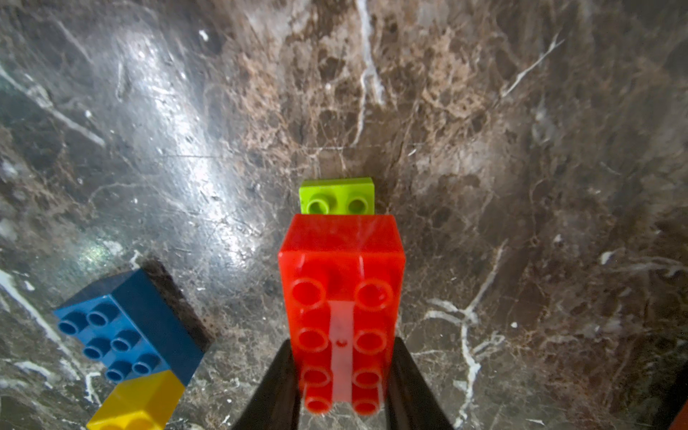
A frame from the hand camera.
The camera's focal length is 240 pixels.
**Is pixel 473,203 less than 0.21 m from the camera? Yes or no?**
Yes.

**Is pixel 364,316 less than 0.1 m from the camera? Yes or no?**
Yes.

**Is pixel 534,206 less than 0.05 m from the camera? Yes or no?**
No.

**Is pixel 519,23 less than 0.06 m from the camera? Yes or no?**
No.

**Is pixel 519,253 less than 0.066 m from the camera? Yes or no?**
No.

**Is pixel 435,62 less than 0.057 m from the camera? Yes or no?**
No.

